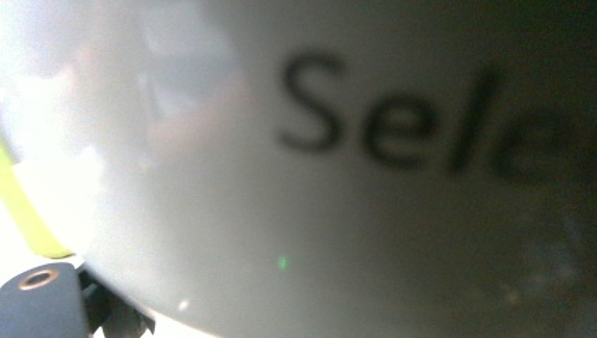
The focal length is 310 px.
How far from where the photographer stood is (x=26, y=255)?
0.972ft
